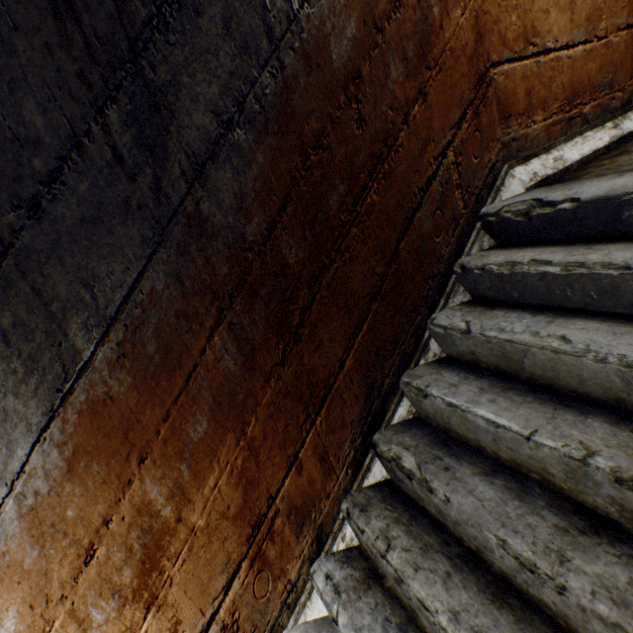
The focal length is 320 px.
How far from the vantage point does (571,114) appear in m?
1.88

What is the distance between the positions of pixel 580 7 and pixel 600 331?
2.02 m

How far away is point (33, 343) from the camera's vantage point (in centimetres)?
83

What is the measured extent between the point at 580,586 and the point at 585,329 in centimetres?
72

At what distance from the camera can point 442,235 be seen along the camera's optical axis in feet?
4.91

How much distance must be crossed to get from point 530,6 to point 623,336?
1.72m

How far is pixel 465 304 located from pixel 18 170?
1.64 meters

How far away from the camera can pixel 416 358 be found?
1.50m

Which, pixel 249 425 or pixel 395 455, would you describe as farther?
pixel 395 455

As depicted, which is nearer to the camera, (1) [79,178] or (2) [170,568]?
(1) [79,178]

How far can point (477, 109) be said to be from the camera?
1493 mm

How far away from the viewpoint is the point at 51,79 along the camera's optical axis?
77 centimetres

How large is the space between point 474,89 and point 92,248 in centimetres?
171

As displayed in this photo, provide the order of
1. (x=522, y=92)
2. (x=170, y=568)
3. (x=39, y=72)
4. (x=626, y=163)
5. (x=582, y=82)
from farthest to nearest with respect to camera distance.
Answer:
(x=582, y=82) → (x=522, y=92) → (x=626, y=163) → (x=170, y=568) → (x=39, y=72)

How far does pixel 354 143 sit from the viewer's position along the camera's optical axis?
1202 millimetres

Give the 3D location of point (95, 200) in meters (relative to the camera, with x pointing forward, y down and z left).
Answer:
(0.85, -0.31, 0.59)

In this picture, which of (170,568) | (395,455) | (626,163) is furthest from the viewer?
(626,163)

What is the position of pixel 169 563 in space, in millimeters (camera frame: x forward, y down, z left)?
(1078, 841, 500)

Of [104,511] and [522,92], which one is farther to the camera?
[522,92]

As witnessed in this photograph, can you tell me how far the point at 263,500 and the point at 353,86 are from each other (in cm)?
160

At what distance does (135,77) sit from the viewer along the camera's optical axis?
2.80 feet

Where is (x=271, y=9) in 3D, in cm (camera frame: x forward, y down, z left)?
(100, -97, 14)

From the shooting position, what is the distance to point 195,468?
108 centimetres
